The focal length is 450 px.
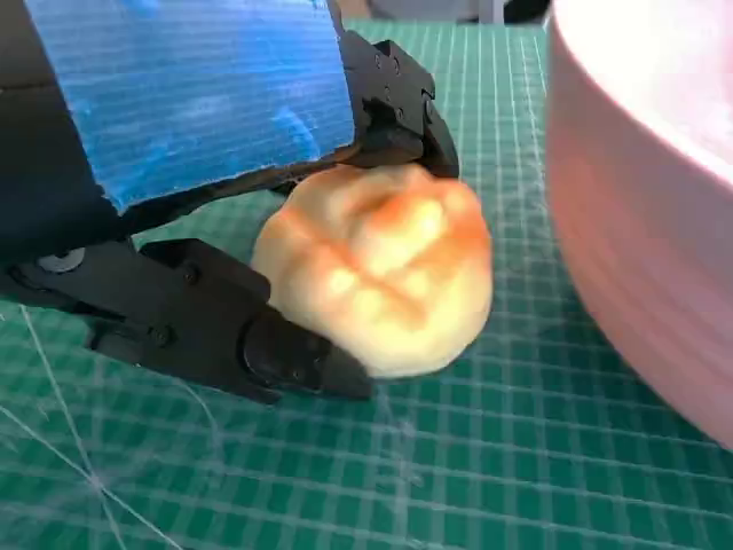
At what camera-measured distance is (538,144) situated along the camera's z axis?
233 millimetres

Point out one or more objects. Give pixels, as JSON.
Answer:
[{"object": "round bread roll", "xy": [379, 280]}]

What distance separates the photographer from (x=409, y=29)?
1.101ft

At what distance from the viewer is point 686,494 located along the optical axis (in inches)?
4.89

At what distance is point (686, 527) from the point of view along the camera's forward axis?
119 millimetres

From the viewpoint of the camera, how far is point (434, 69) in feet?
0.95
